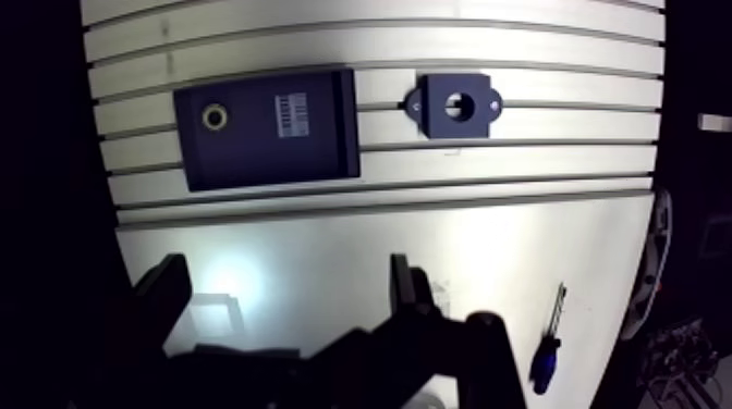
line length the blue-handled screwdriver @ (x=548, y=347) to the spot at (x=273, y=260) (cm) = 45
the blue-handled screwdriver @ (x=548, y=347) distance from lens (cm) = 60
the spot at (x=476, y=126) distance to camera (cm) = 47
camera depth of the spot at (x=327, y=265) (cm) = 54
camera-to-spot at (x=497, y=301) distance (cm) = 58
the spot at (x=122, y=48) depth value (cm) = 43
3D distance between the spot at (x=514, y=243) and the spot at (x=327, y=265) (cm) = 26
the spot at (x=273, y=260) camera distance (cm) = 54
